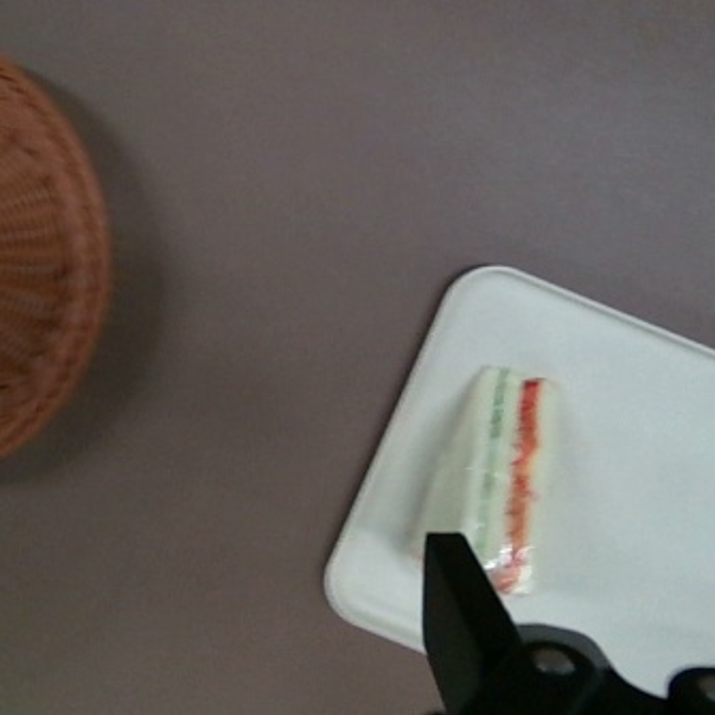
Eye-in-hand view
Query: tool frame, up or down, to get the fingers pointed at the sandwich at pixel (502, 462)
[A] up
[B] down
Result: [B]
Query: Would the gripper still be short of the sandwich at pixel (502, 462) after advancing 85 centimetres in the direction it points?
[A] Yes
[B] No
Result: [B]
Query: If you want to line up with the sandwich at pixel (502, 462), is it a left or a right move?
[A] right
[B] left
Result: [A]
